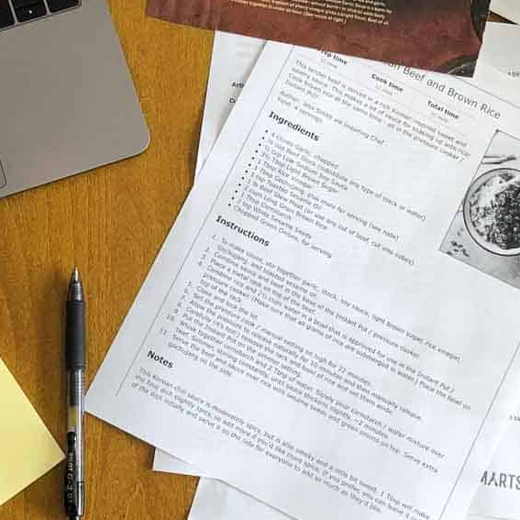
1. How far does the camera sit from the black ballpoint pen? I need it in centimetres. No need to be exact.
92
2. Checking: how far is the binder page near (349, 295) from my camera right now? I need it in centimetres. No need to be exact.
94
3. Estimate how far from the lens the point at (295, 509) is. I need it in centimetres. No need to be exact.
92
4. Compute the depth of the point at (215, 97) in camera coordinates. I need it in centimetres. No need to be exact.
97
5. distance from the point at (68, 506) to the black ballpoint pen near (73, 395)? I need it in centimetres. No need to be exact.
6
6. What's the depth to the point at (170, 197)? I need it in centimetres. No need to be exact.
95
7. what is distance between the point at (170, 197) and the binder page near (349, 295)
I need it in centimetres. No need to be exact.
11
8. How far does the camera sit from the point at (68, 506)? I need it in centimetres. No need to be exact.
91
